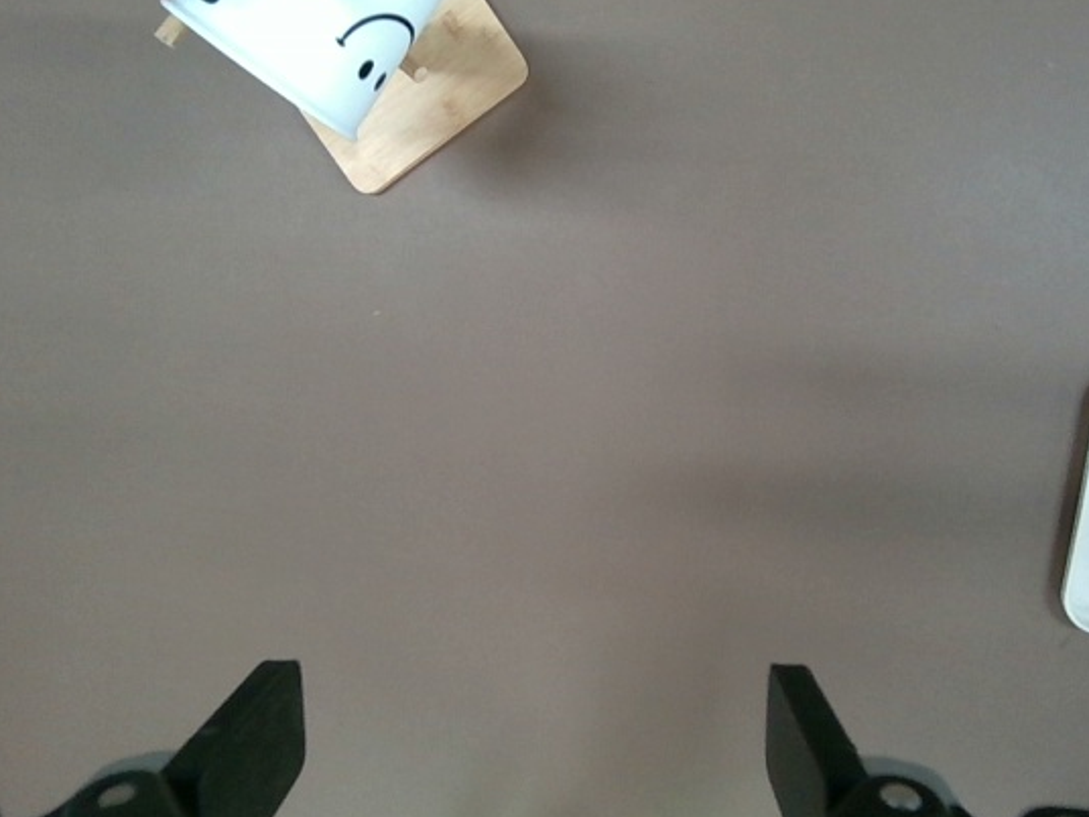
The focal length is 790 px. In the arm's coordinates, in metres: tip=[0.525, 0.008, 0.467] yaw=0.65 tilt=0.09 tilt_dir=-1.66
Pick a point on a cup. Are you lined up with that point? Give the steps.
Cup: at (324, 23)
Going straight down, the gripper lands at: (610, 393)
Error right in the picture ≈ -0.104 m
Error up in the picture ≈ 0.196 m
Picture right, in the arm's axes = (cos(yaw), sin(yaw)) = (cos(0.65), sin(0.65)) = (0.796, 0.605)
Picture up, in the arm's axes = (-sin(yaw), cos(yaw)) = (-0.605, 0.796)
Move = error right * picture right + error up * picture up = -0.104 * (0.796, 0.605) + 0.196 * (-0.605, 0.796) = (-0.201, 0.093) m
Goal = tip + move = (0.525, 0.008) + (-0.201, 0.093) = (0.324, 0.101) m
Distance to move = sqrt((-0.201)^2 + 0.093^2) = 0.221 m
Lined up (within 0.02 m)? 0.221 >= 0.02, so no
